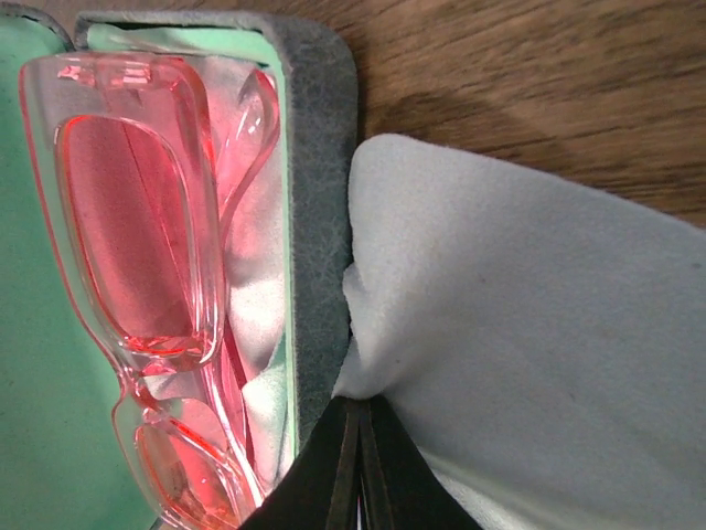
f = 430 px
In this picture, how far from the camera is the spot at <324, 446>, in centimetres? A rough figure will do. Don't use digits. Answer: Seven centimetres
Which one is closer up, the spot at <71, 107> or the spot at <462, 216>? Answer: The spot at <462, 216>
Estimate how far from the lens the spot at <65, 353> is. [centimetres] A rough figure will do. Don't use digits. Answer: Fourteen centimetres
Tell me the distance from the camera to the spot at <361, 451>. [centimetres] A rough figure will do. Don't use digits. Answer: Seven centimetres
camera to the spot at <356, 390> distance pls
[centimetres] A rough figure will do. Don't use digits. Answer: Eight centimetres
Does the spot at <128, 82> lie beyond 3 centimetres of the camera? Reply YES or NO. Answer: YES
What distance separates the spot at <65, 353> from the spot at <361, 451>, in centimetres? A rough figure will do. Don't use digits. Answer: Eleven centimetres
